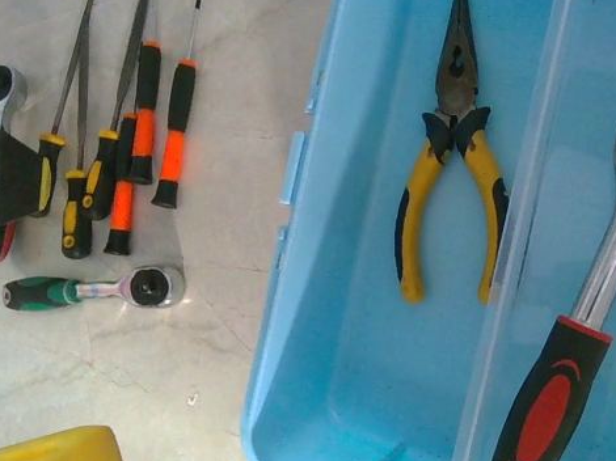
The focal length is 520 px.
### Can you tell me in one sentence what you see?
A light-blue plastic box with yellow-and-black pliers in it sits beside several screwdrivers and a green-handled ratchet on a pale, marble-like surface, with a red-and-black handled tool at the right.

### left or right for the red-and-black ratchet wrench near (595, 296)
The red-and-black ratchet wrench near (595, 296) lies to the gripper's right.

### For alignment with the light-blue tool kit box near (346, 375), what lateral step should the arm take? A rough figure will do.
In the left-right direction, the light-blue tool kit box near (346, 375) is displaced from the claw by 13 millimeters to the left.

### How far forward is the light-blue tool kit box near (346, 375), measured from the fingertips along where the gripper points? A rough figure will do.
Moving straight along its axis, the tool tip reaches the level of the light-blue tool kit box near (346, 375) after 154 millimeters.

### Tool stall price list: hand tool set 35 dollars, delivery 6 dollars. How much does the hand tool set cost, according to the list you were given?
35 dollars

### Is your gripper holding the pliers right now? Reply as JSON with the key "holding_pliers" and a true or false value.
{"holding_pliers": false}

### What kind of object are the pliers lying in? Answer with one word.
Box

